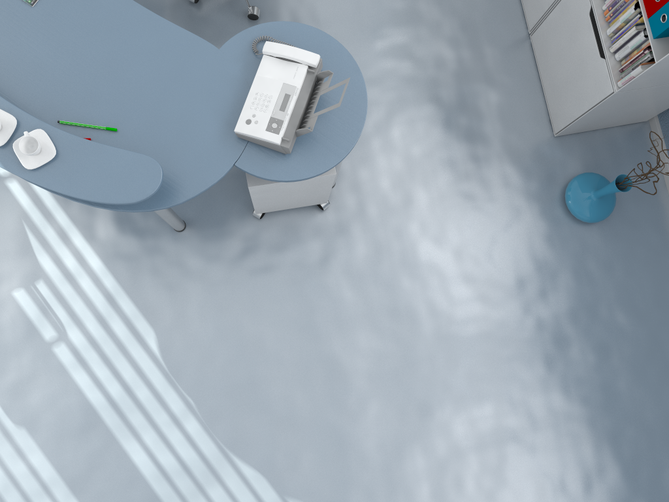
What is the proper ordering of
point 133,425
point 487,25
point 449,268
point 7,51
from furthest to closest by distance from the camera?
point 487,25
point 449,268
point 133,425
point 7,51

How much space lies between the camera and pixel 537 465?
2.80 metres

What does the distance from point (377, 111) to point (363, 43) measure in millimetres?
374

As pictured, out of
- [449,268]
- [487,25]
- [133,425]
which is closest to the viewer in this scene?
[133,425]

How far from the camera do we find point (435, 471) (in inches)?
109

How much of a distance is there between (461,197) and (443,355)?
804 millimetres

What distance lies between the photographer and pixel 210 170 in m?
2.10

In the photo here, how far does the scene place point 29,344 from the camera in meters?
2.69

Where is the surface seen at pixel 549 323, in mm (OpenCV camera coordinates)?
(1077, 365, 2900)

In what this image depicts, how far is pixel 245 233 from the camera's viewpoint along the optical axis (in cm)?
284

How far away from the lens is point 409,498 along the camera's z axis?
273 cm

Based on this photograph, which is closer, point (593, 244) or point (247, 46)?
point (247, 46)

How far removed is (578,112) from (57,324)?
105 inches

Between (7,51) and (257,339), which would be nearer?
(7,51)

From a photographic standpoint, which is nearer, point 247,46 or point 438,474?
point 247,46

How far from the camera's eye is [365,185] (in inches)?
115

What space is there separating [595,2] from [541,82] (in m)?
0.59

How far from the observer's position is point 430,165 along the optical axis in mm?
2959

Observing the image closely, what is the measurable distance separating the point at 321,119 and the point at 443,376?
1413 mm

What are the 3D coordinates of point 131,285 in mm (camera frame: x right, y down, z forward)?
(-967, 167, 2763)

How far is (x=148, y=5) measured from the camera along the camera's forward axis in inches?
116

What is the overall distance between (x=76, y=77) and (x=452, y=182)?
178 centimetres

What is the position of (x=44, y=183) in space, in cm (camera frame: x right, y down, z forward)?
(-96, -22, 191)
